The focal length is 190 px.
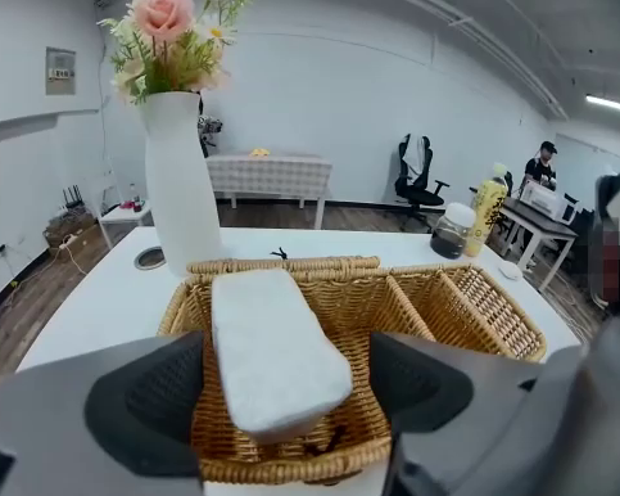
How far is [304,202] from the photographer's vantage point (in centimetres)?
255.7

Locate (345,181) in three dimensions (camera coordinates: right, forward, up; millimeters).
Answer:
(497, 2541, 893)

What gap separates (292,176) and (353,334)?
1.321 m

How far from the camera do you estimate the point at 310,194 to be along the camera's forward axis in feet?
4.778

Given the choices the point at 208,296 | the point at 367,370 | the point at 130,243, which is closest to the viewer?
the point at 208,296

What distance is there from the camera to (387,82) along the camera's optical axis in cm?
188.8

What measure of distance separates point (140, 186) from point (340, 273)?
3109mm

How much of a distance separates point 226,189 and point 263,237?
1155mm

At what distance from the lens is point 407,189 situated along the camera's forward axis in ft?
7.456

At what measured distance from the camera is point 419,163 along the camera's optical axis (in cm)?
228.0

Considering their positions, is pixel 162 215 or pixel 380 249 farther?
pixel 380 249

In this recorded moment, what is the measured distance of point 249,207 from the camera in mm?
2322

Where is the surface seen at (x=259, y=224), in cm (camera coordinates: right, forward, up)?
(-52.9, 199.4, 25.3)

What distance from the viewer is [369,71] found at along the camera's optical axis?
5.895 feet

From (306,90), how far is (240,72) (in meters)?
0.774

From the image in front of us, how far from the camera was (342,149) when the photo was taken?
229.3 centimetres

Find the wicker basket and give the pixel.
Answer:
(482, 305)

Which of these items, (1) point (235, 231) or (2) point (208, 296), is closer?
(2) point (208, 296)
